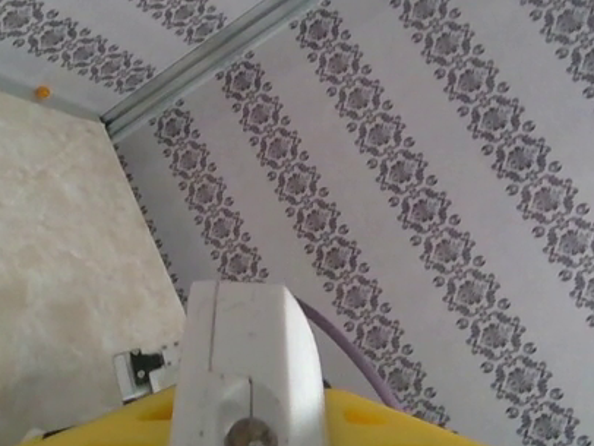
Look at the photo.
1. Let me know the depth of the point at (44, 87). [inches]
29.7 inches
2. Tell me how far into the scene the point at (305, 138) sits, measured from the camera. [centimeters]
82.4 centimeters
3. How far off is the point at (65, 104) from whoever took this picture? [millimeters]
804 millimeters
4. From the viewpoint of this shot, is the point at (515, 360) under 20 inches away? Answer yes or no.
no
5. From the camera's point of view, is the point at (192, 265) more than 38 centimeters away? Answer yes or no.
yes
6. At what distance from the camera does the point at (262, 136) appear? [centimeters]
84.4 centimeters
